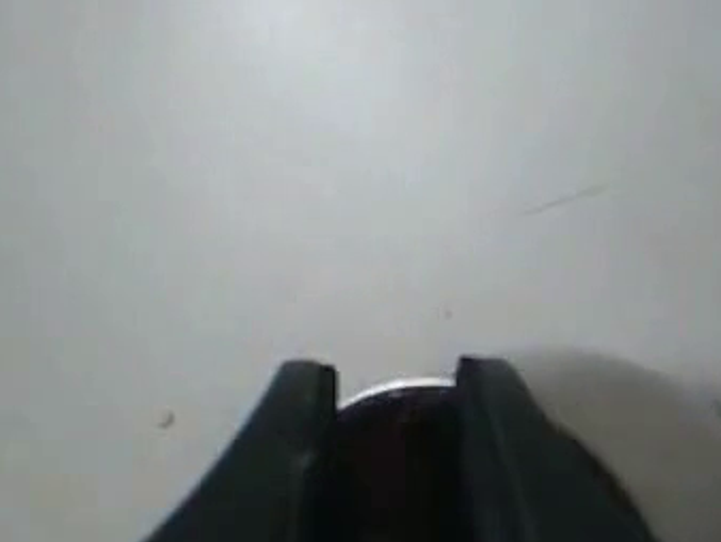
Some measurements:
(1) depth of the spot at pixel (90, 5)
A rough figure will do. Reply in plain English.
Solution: The camera sees the spot at pixel (90, 5) at a depth of 30cm.
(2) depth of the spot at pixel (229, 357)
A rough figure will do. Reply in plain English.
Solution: The camera sees the spot at pixel (229, 357) at a depth of 26cm.
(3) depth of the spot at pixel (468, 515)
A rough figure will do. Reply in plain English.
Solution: The camera sees the spot at pixel (468, 515) at a depth of 10cm.
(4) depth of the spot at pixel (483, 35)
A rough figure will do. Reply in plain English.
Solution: The camera sees the spot at pixel (483, 35) at a depth of 23cm.
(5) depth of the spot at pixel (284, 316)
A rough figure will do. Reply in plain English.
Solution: The camera sees the spot at pixel (284, 316) at a depth of 25cm.
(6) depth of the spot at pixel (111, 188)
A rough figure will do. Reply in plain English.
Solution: The camera sees the spot at pixel (111, 188) at a depth of 29cm.
